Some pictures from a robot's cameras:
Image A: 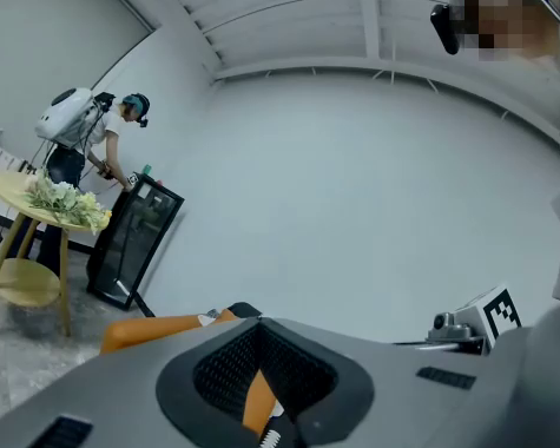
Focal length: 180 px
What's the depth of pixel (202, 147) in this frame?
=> 164 centimeters
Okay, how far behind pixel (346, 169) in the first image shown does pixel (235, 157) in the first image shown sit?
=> 34 centimeters
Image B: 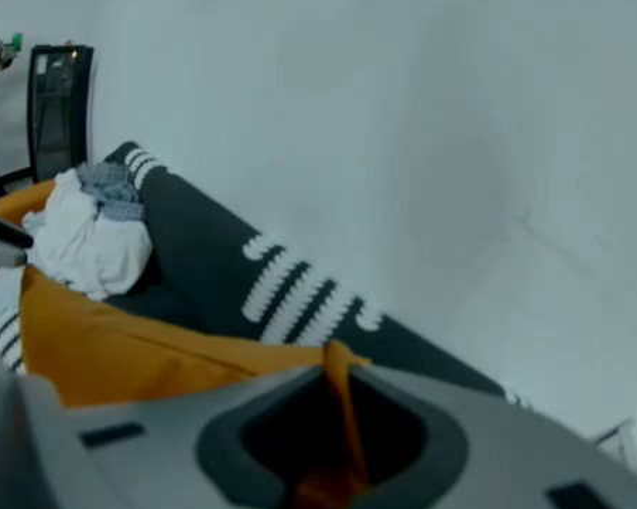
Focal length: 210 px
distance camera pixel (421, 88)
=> 25 centimeters
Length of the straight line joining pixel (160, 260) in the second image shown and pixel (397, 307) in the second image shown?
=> 64 centimeters
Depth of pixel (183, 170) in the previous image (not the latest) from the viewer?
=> 160 centimeters
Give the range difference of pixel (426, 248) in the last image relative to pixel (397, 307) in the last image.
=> -7 centimeters
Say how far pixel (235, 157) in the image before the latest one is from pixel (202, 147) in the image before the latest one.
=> 52 centimeters
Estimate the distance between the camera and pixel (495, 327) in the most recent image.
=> 32 centimeters
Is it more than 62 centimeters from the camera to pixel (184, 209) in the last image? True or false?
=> false
